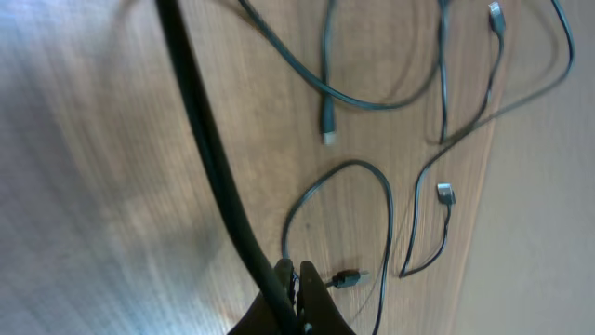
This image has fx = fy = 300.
Query: Would the gripper have to move left or right to meet the plug @ (444, 190)?
a: right
b: left
Result: a: right
Query: How deep is the plug @ (444, 190) relative to the fingertips, in the gripper's pointing direction?
a: 10.6 centimetres
b: 20.1 centimetres
Result: b: 20.1 centimetres
